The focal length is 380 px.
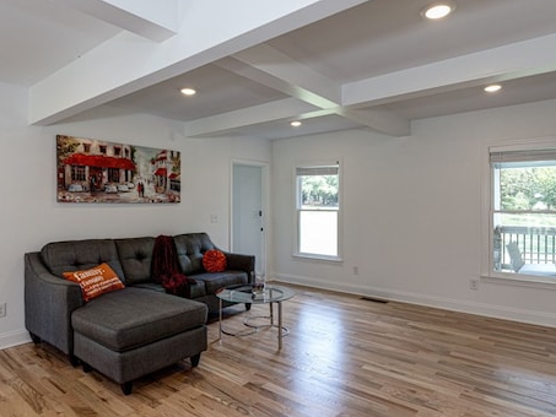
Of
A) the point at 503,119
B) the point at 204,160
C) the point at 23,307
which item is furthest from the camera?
the point at 204,160

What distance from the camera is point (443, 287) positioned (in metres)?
4.68

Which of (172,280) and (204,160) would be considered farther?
(204,160)

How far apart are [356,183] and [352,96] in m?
2.19

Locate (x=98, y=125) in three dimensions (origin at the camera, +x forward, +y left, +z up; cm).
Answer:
(394, 189, 88)

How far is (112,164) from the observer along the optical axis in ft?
13.3

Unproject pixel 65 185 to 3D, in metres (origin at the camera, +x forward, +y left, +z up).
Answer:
(3.69, 2.09, 0.23)

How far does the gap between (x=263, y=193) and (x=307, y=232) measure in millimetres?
979

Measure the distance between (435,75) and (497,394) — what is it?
227 cm

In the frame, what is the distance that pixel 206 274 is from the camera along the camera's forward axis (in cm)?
437

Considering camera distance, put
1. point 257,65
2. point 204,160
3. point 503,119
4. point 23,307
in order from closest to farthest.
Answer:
point 257,65 < point 23,307 < point 503,119 < point 204,160

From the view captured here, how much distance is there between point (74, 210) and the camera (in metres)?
3.81

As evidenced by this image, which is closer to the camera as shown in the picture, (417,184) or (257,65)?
(257,65)

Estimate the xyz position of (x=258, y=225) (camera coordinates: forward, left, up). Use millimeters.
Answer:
(6298, 330, -266)

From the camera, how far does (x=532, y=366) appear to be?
10.2 ft

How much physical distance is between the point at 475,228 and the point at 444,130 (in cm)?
121

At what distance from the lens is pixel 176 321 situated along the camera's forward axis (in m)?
2.80

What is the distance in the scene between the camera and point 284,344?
11.4 ft

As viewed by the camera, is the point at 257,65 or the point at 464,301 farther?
the point at 464,301

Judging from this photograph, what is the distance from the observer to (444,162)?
4630 mm

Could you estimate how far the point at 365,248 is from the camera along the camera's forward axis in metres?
5.30

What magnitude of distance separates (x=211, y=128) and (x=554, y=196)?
3.82 m

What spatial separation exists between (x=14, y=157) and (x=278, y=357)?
115 inches
